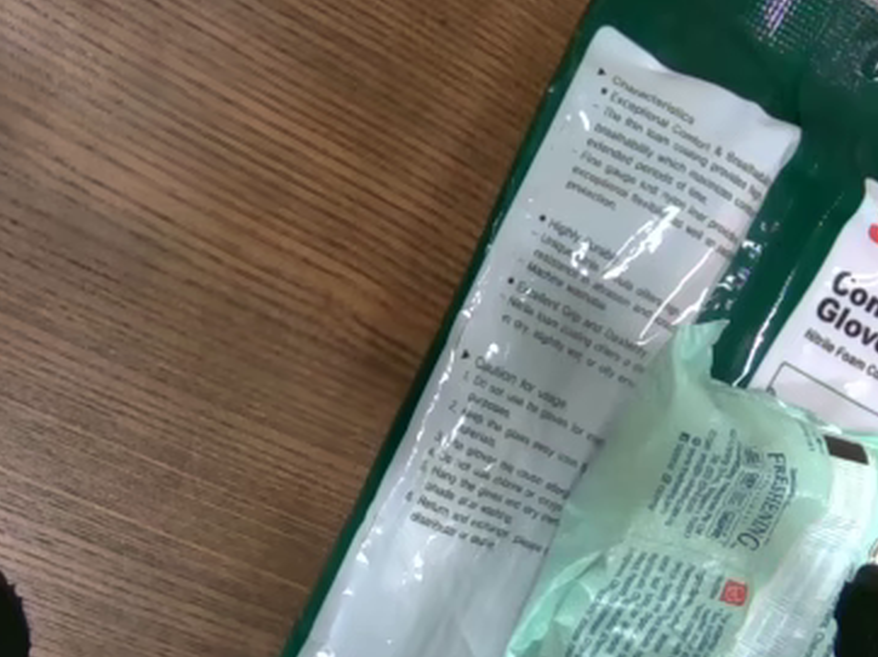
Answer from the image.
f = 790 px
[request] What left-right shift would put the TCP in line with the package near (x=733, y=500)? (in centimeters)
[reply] right by 5.8
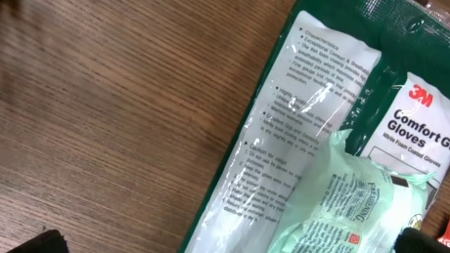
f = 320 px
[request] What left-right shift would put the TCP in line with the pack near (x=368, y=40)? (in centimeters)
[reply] right by 7.9
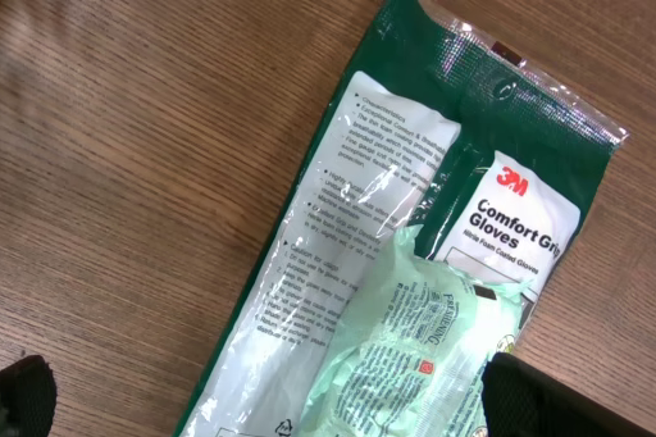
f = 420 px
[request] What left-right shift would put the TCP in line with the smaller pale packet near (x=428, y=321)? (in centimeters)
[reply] right by 5.7
